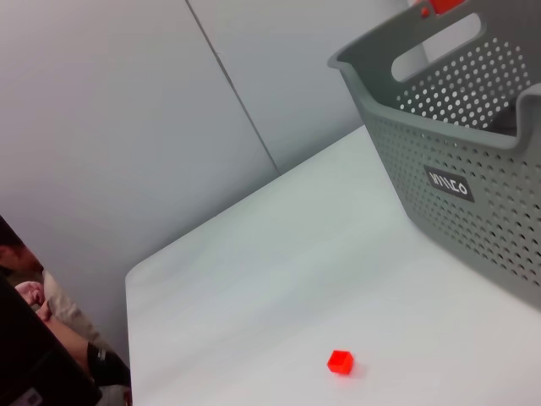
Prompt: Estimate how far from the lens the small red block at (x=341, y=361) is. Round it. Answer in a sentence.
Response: The estimated depth of the small red block at (x=341, y=361) from the camera is 42 centimeters.

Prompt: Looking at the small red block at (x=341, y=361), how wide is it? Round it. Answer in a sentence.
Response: Width-wise, the small red block at (x=341, y=361) comes in at 2 centimeters.

